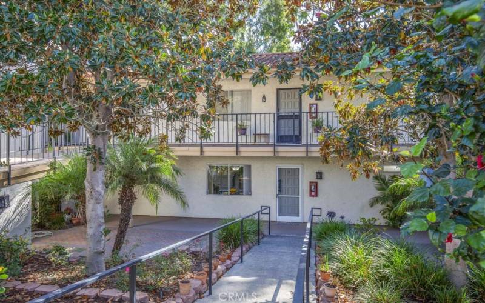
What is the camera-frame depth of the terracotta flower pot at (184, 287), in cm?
559.8
